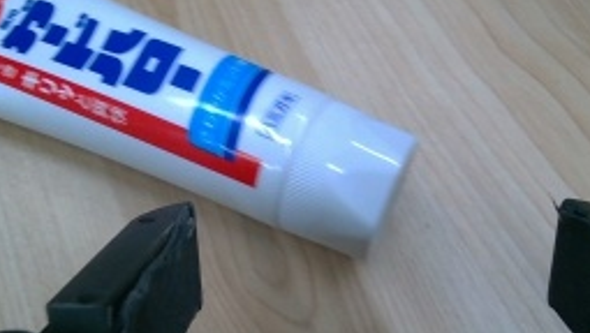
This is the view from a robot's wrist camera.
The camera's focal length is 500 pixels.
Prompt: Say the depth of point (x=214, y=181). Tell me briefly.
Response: Approximately 14.2 centimetres.

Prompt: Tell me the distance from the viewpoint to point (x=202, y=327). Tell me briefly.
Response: I'd estimate 14.2 centimetres.

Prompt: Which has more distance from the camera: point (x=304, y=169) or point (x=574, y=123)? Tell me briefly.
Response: Point (x=574, y=123) is the more distant one.

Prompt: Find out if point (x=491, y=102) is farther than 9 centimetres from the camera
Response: Yep

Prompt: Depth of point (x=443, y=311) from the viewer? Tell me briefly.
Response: I'd say 14.4 centimetres.

